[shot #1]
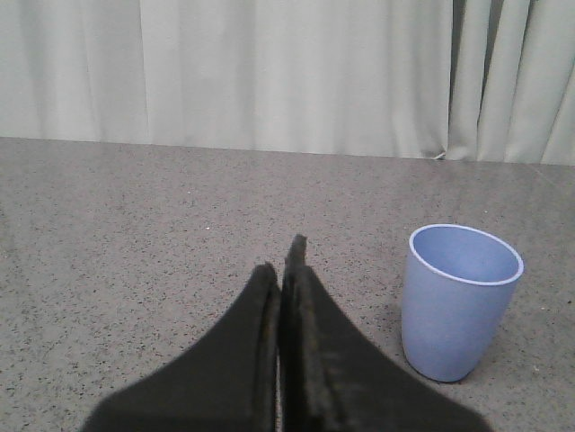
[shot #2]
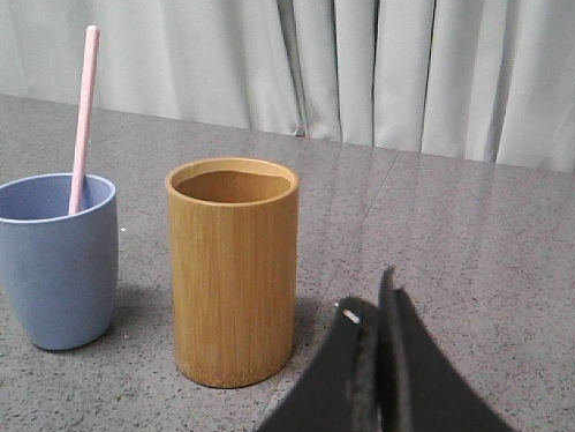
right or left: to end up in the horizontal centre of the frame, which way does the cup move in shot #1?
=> Left
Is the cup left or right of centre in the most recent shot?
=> Left
